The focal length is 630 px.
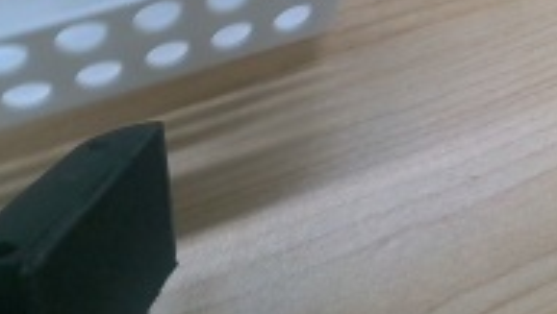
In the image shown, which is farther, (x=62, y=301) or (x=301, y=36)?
(x=301, y=36)

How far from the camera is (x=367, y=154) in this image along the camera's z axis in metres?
0.151

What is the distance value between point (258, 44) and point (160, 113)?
1.13 inches

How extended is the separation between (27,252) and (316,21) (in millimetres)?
97

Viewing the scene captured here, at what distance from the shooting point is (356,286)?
139 millimetres

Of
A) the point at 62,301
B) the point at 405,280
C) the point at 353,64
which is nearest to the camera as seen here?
the point at 62,301

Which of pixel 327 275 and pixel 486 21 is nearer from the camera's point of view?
pixel 327 275

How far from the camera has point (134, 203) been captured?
0.087 meters

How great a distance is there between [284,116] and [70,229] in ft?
0.285

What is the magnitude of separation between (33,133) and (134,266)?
0.245 ft

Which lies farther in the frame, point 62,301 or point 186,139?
point 186,139

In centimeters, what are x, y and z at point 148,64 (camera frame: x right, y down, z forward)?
(-2.7, -2.0, 13.8)

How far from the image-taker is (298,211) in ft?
0.476

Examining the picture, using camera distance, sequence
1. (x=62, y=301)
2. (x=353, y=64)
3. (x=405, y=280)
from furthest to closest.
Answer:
(x=353, y=64) > (x=405, y=280) > (x=62, y=301)

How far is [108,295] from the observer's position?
0.081 metres

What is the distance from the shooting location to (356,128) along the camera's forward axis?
153 mm

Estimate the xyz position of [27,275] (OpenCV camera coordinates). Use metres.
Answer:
(-0.024, 0.011, 0.065)

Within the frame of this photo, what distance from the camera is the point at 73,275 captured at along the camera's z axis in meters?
0.073

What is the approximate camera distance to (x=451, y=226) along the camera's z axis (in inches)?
5.68

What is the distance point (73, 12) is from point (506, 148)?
103 mm

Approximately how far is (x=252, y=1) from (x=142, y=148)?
2.08 inches

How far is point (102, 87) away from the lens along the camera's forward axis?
140mm

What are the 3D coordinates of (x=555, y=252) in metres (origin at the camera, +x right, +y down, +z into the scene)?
(0.065, 0.023, 0.142)
